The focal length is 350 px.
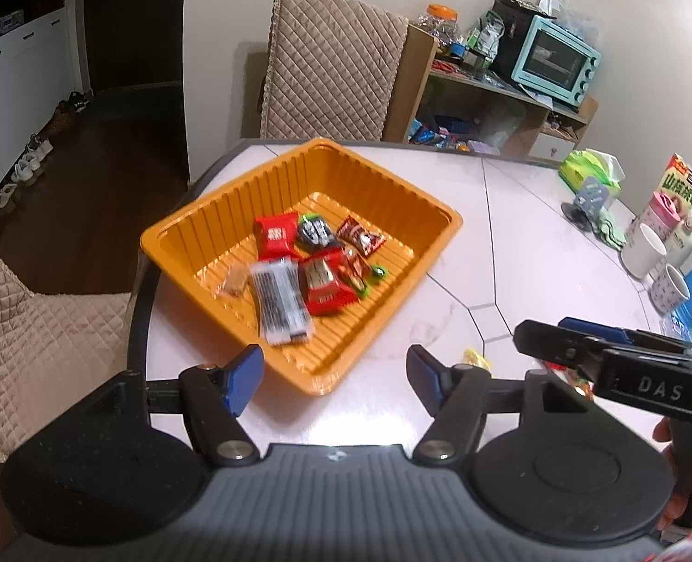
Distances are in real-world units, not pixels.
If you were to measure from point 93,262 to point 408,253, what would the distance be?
1316mm

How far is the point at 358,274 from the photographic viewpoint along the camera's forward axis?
0.35 metres

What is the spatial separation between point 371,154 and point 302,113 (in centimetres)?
62.0

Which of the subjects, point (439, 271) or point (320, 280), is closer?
point (320, 280)

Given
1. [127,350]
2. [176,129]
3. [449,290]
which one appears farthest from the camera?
[176,129]

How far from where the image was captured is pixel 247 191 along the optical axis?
0.35 m

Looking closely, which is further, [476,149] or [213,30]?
[476,149]

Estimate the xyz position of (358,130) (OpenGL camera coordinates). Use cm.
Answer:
(4.5, 52.9, -113.5)

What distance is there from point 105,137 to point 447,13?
2061 millimetres

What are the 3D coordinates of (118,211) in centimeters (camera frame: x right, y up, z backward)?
(-105.2, 31.4, -132.1)

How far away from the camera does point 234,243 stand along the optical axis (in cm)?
36.5

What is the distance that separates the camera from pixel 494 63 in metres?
1.08

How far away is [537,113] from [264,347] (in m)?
1.39

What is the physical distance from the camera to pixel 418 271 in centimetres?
30.9

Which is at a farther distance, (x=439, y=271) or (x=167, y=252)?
(x=439, y=271)

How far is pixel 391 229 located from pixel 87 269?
1292 mm

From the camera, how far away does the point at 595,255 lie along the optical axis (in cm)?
52.8

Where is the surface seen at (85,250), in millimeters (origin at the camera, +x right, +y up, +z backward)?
(-1106, 120, -1154)

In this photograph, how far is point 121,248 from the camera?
120.5cm

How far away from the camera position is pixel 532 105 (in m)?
1.10

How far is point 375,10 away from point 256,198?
0.90m

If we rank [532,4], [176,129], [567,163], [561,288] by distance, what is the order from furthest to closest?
1. [176,129]
2. [532,4]
3. [567,163]
4. [561,288]

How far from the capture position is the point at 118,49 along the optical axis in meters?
1.79
